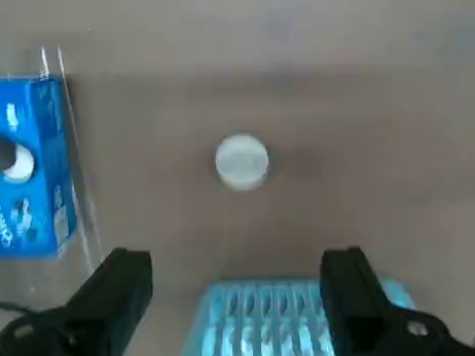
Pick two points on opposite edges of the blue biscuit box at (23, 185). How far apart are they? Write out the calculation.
Real size ≈ 17.9 cm
Opposite edges: (13, 78), (30, 256)
Size in the image = √((30 − 13)² + (256 − 78)²) = 179 px
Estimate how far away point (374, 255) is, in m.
0.49
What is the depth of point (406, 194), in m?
0.47
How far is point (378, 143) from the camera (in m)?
0.46
